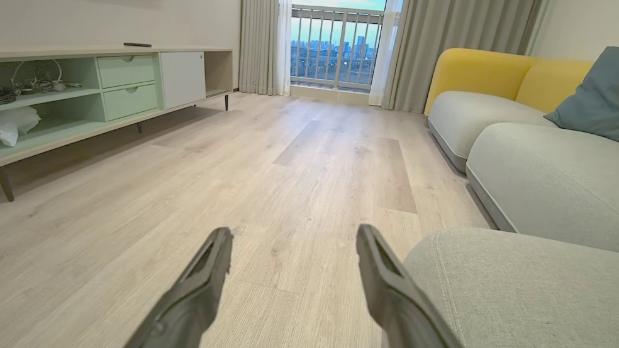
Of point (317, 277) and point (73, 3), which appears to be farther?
point (73, 3)

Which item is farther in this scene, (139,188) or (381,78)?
(381,78)

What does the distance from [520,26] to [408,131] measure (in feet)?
5.86

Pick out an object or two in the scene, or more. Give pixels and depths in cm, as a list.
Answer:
- wood-and-green cabinet [129, 73]: 148.9 cm
- balcony door [336, 46]: 375.8 cm
- yellow-backed sofa [474, 73]: 259.1 cm

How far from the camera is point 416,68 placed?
3497 millimetres

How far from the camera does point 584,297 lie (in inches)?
13.84

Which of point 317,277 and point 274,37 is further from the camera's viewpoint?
point 274,37

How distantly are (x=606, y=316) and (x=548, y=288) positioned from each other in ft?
0.18

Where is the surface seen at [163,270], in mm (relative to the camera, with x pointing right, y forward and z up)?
(-400, 825, -266)

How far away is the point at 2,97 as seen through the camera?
1.00 m

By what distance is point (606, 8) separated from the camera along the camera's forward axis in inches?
87.37

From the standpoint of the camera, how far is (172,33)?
92.43 inches

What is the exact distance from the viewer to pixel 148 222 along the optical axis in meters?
1.03

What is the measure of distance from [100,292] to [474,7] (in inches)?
151.86

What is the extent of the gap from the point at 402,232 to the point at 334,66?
10.072ft

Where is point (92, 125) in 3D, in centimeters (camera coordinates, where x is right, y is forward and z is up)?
(-98.0, 135.5, 22.0)

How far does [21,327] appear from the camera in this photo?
61.4 cm

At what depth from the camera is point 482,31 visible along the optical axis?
10.846 ft
